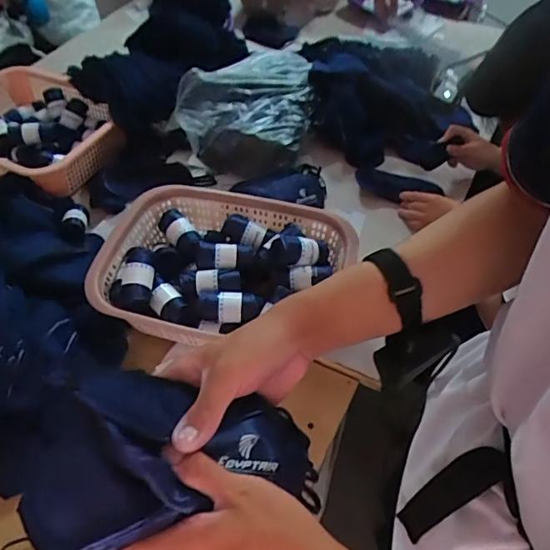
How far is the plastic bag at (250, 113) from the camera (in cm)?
88.0
